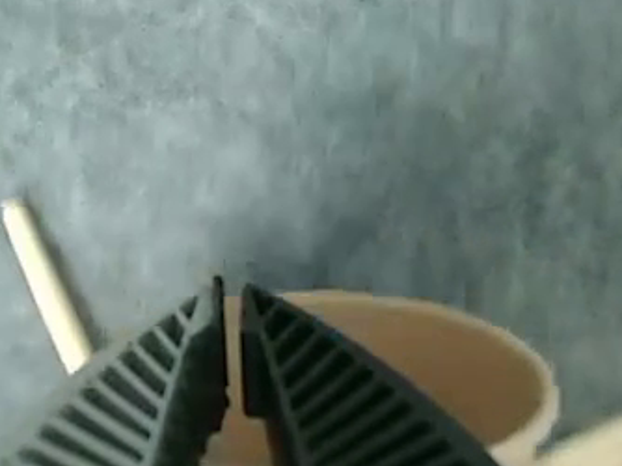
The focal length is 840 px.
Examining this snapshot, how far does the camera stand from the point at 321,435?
99 mm

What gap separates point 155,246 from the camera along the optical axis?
0.592 ft

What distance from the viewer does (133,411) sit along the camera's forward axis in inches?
4.01

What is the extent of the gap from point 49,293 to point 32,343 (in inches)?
0.48

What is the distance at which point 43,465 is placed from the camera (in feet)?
0.307

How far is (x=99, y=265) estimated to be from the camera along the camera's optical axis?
0.593ft

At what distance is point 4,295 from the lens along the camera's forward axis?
181 mm

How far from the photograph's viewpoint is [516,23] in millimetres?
176

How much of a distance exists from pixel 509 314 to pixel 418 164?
0.126ft

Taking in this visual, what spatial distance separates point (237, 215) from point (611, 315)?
0.084 m

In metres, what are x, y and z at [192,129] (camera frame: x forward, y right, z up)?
(0.178, -0.025, 0.022)

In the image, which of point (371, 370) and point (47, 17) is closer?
point (371, 370)

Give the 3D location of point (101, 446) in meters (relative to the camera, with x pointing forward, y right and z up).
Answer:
(0.095, -0.023, -0.024)

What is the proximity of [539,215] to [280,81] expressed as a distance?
0.063 meters

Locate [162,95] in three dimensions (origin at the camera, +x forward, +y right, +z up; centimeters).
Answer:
(17.7, -3.1, 2.9)

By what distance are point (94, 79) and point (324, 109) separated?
0.161ft

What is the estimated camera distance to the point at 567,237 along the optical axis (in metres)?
0.182

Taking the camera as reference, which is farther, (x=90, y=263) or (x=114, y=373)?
(x=90, y=263)

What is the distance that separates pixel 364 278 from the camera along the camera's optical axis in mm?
182

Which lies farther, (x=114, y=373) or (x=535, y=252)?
(x=535, y=252)
